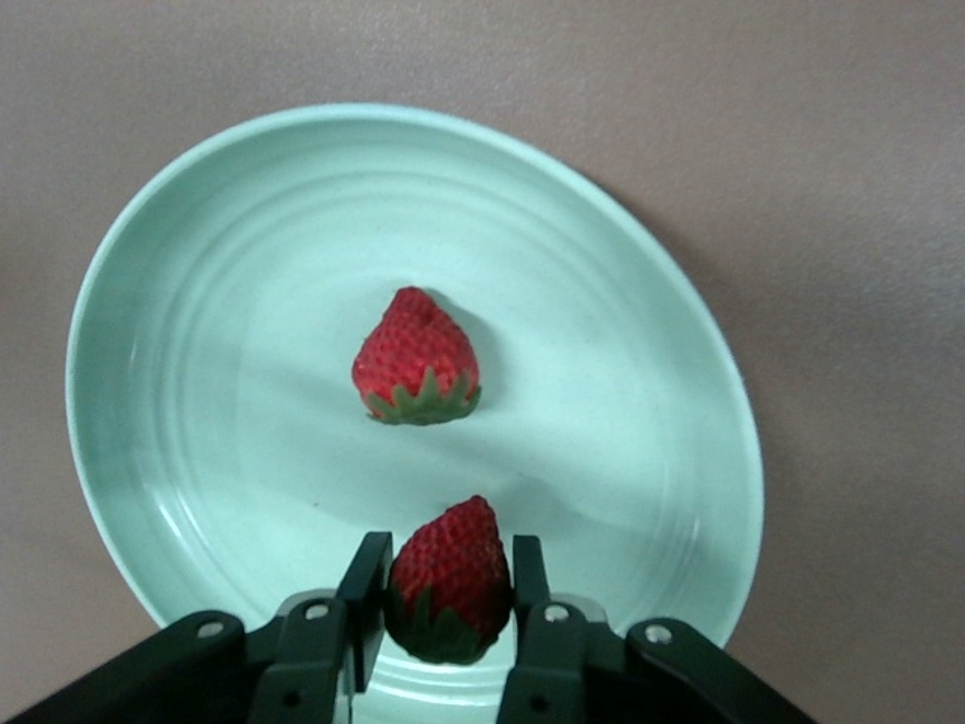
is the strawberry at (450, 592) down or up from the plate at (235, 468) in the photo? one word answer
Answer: Down
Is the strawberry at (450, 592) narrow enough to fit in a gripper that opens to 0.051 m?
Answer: Yes
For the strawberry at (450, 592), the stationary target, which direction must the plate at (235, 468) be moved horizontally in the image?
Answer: Right
